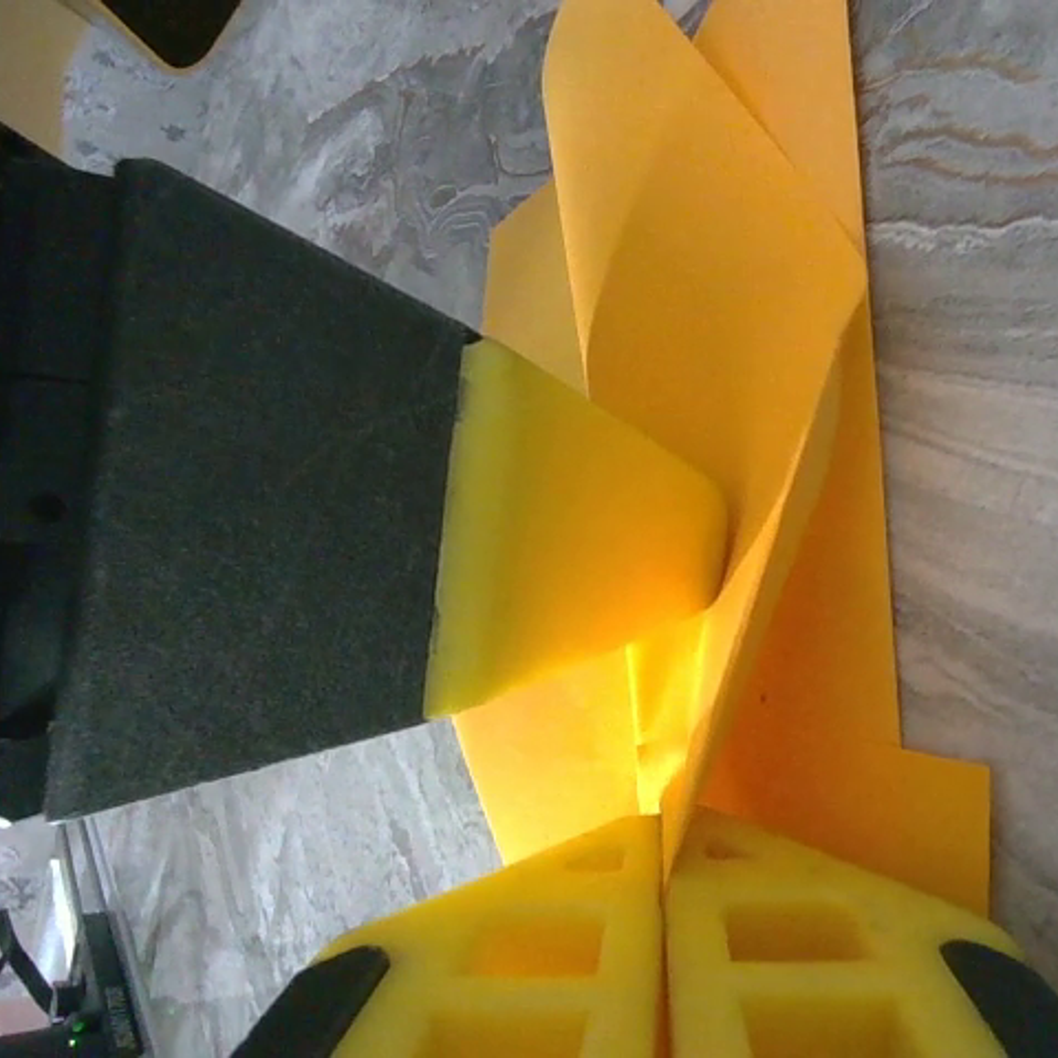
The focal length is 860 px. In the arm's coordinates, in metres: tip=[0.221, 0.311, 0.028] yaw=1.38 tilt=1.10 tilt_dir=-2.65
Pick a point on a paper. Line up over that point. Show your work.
Paper: pixel (702, 208)
Where the gripper would land: (752, 851)
Error right in the image: about 0.005 m (measured parallel to the ground, though from here the point appears left of the landing spot)
Error up in the image: about 0.084 m
Image right, in the arm's axes = (cos(yaw), sin(yaw)) = (cos(1.38), sin(1.38)) = (0.190, 0.982)
Image up, in the arm's axes = (-sin(yaw), cos(yaw)) = (-0.982, 0.190)
Move = error right * image right + error up * image up = 0.005 * (0.190, 0.982) + 0.084 * (-0.982, 0.190) = (-0.082, 0.021) m
New position = tip + move = (0.221, 0.311) + (-0.082, 0.021) = (0.139, 0.332) m
Distance to move = sqrt((-0.082)^2 + 0.021^2) = 0.085 m
Lined up before moving (within 0.02 m)? 0.085 >= 0.02, so no
